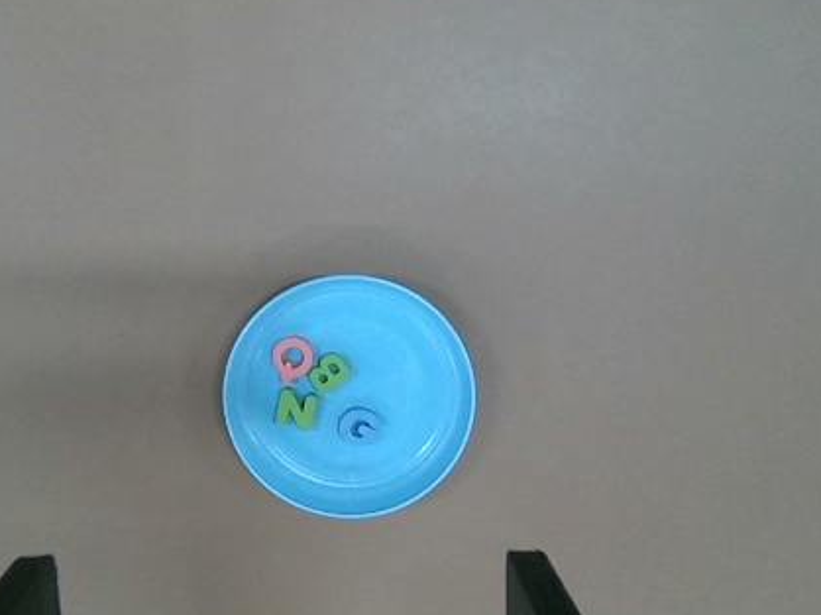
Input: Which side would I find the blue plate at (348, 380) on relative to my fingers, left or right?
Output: To grasp the blue plate at (348, 380), the jaws have to slide right.
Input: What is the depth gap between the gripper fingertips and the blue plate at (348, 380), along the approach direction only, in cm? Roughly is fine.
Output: The blue plate at (348, 380) lies ahead of the gripper tips, along the gripper axis, by 44cm.
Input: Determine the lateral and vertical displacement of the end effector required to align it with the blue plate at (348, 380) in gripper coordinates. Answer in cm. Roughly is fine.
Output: To center the blue plate at (348, 380) on the tool axis, the gripper moves 3cm right and 6cm down.
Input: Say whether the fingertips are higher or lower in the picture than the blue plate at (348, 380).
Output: In the picture, the fingertips appear lower than the blue plate at (348, 380).
